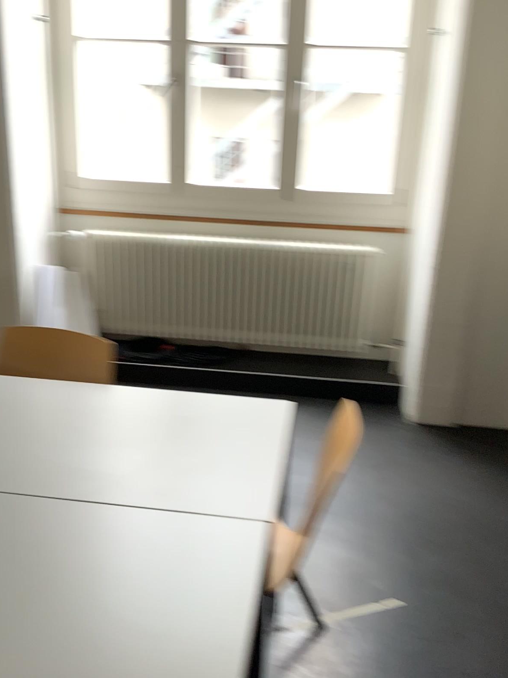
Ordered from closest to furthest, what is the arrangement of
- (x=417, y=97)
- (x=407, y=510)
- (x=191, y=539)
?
1. (x=191, y=539)
2. (x=407, y=510)
3. (x=417, y=97)

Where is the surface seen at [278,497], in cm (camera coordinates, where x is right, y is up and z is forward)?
(6, -37, 163)

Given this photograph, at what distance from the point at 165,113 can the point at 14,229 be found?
3.36 feet

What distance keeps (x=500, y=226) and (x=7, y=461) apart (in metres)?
2.47

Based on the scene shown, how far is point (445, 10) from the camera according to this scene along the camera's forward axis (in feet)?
10.4

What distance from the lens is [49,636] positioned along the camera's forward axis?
113cm

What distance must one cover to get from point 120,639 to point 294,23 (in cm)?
320

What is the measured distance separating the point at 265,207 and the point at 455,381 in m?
1.38

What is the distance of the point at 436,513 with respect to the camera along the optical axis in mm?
2807

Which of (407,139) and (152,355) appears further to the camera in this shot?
(152,355)

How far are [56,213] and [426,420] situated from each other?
223cm

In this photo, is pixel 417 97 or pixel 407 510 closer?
pixel 407 510

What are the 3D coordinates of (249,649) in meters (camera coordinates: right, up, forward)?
(-0.01, -0.71, 1.61)

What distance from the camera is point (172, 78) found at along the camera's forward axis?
3.61m

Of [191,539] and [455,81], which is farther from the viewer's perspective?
[455,81]

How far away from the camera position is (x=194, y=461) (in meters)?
1.68

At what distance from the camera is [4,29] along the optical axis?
3239mm

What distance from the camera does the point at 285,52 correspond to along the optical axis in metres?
3.54

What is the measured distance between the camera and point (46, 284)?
3614mm

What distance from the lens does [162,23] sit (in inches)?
138

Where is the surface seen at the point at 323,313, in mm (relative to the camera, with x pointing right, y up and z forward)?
(392, 143, 3872)

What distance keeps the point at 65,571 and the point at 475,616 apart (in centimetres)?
153

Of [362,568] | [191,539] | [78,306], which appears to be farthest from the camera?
[78,306]
